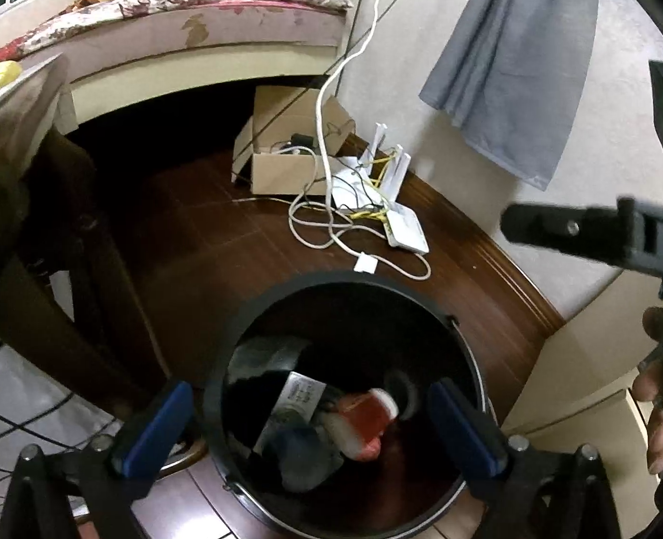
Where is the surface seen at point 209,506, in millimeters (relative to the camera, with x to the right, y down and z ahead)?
(-163, 324, 280)

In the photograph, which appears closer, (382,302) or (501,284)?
(382,302)

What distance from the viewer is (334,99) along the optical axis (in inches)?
29.03

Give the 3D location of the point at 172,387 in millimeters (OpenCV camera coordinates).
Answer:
(-58, 42, 89)

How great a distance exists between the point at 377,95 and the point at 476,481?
35.54 inches

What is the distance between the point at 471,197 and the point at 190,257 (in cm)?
68.3

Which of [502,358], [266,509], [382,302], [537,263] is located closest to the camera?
[266,509]

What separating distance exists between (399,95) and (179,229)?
667mm

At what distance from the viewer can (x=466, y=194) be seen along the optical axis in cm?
70.1

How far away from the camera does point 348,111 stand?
2.806 feet

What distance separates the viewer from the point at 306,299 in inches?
10.84

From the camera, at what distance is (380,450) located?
349 millimetres

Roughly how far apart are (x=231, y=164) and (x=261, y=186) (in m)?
0.19

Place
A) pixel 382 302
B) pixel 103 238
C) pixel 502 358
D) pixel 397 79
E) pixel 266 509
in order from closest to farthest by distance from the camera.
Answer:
pixel 266 509
pixel 382 302
pixel 103 238
pixel 502 358
pixel 397 79

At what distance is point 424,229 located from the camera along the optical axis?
752 millimetres

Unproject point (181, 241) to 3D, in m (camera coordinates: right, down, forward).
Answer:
(-0.315, -0.065, 0.563)

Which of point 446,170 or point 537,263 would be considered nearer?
point 537,263

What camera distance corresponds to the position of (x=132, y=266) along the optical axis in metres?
0.49

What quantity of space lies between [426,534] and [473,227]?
27.58 inches

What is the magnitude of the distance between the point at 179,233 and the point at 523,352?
834 millimetres

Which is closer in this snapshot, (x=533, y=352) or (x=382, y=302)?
(x=382, y=302)

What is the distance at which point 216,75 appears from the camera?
1.749 ft

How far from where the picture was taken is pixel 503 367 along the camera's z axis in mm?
541
